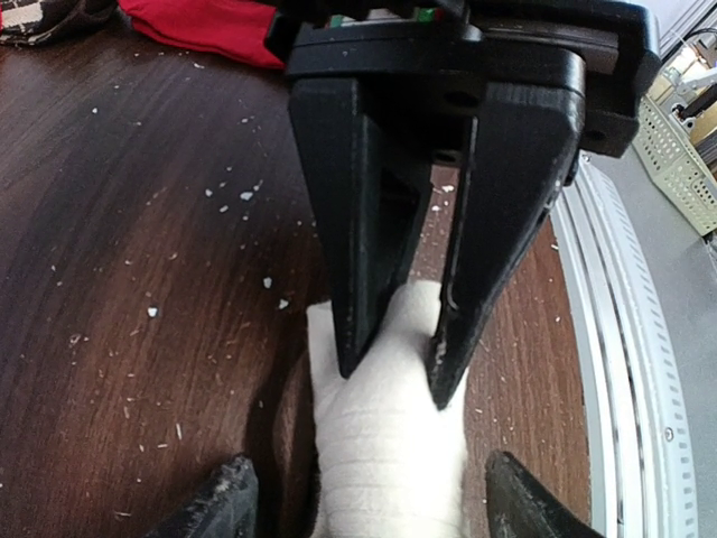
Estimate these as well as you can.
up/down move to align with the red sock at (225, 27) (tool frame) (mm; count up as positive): 151
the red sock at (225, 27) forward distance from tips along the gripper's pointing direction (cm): 17.4
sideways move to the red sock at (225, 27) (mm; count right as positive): -94
